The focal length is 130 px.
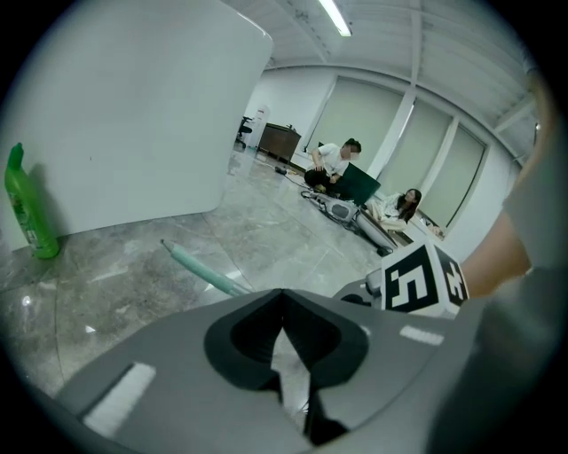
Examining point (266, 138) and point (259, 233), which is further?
point (266, 138)

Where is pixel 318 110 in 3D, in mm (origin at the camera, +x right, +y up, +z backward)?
(820, 2681, -2409)

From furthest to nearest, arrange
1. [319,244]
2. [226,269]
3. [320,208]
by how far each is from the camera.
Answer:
[320,208] > [319,244] > [226,269]

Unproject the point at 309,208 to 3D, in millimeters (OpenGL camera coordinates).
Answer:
(183, 131, -884)

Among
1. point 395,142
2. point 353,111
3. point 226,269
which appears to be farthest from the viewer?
point 353,111

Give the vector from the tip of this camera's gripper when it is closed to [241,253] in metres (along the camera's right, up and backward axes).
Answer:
(-0.116, -0.014, -0.240)

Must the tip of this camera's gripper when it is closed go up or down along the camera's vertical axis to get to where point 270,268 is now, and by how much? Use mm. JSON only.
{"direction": "down", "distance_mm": 53}

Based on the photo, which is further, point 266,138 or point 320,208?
point 266,138

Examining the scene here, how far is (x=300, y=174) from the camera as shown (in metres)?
2.43

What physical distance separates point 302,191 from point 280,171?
20.14 inches

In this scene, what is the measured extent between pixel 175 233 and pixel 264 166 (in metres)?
1.56

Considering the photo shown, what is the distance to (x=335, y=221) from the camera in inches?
35.06

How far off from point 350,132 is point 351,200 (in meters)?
1.60

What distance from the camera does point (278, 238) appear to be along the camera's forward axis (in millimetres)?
474

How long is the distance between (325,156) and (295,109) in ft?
7.44

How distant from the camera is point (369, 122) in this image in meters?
1.98

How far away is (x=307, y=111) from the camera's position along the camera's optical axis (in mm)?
2551

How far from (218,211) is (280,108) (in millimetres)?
4037

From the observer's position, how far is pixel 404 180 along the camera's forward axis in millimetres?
1883

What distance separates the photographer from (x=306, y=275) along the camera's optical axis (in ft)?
1.25

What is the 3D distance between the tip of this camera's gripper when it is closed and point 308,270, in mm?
310

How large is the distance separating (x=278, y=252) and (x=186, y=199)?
32.0 cm

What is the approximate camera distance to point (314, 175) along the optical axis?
5.535 ft

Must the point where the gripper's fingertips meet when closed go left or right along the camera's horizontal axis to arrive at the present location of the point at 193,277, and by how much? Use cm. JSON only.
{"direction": "left", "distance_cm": 18.9}

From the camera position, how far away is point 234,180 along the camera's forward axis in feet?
2.52

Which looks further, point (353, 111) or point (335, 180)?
point (353, 111)

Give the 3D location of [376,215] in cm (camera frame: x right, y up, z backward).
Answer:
(119.0, 15.6, -147.9)
